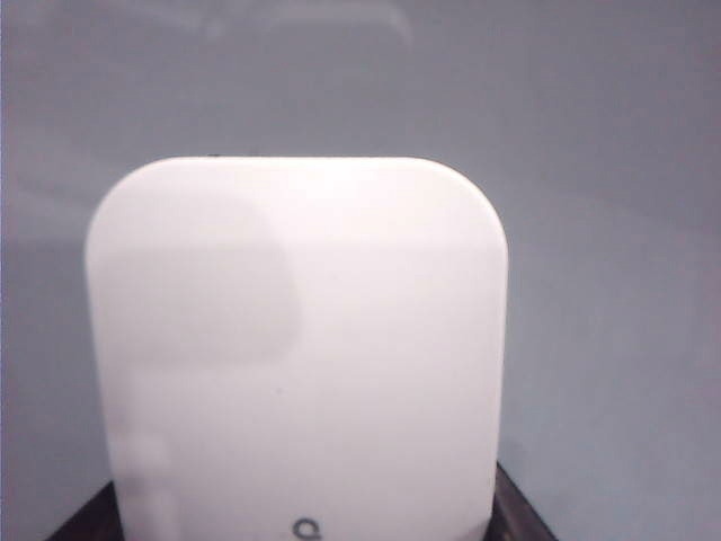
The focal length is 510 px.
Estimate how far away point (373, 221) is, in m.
0.073
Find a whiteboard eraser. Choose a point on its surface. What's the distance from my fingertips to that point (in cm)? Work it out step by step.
Where the fingertips would meet: at (319, 468), depth ≈ 9.6 cm
Whiteboard eraser: at (299, 351), depth ≈ 7.6 cm
Ahead = object depth - fingertip depth = 7.6 - 9.6 = -2.0 cm
Right of the fingertips ≈ -0.1 cm
Down from the fingertips ≈ -2.5 cm
Straight-line distance = √(ahead² + right² + down²) = √((-2.0)² + (-0.1)² + (-2.5)²) = 3.2 cm
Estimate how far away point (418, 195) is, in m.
0.072
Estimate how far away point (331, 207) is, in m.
0.072
